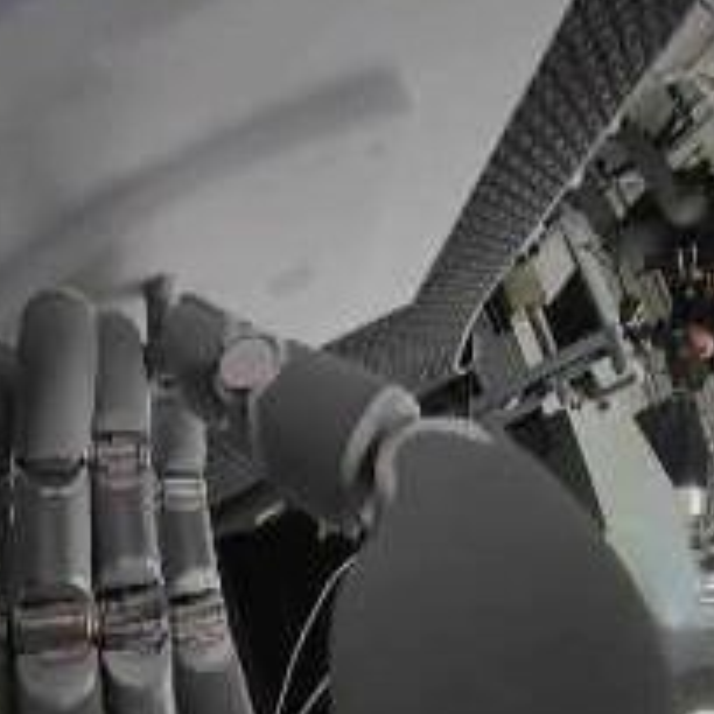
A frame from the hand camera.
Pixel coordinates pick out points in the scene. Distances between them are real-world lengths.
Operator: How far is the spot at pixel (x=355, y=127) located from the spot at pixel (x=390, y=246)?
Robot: They're about 8 cm apart.
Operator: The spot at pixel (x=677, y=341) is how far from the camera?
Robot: The spot at pixel (x=677, y=341) sits about 231 cm away.
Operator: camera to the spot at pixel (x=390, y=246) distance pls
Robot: Roughly 21 cm from the viewpoint.
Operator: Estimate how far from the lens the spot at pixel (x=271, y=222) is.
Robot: It's 14 cm away.
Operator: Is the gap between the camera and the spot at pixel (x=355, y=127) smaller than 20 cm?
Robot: Yep
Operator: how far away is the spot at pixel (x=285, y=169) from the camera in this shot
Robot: 12 cm from the camera.
